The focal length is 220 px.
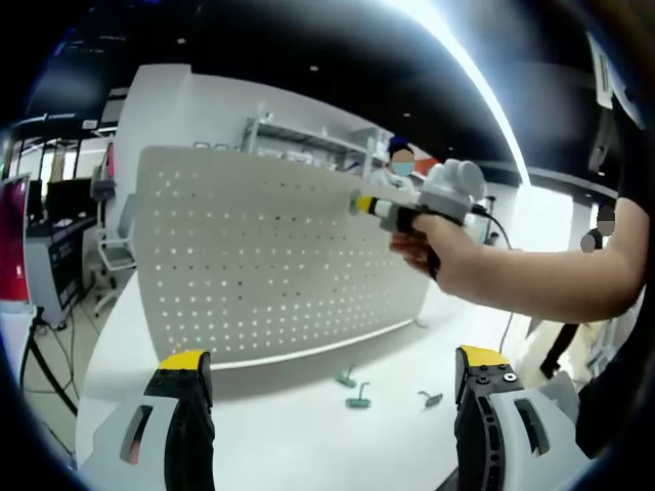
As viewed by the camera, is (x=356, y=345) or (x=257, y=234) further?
(x=356, y=345)

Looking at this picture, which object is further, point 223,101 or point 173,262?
point 223,101

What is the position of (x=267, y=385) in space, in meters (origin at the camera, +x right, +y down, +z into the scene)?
(-0.113, 0.241, 0.324)

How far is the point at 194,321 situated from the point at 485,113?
12.369 feet

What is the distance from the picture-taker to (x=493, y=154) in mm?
3190

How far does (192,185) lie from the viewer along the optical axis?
9.34 inches

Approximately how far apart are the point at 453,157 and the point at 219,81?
14.821 ft

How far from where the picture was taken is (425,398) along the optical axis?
1.059ft

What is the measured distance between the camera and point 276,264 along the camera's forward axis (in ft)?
1.11

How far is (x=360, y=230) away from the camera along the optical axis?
16.26 inches

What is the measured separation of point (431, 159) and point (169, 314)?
4.93 meters

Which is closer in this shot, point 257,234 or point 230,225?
point 230,225

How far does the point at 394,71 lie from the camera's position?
6.178 ft

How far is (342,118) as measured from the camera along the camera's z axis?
293.5 centimetres

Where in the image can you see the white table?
[297,440]

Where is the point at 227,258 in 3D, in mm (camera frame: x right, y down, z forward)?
(-151, 12, 293)

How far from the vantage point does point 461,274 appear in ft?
0.60

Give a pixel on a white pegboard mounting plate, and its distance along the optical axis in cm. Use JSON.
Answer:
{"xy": [256, 267], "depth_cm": 32.4}

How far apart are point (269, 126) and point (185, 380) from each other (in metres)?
2.42

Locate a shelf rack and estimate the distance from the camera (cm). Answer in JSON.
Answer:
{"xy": [307, 138], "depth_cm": 238.6}
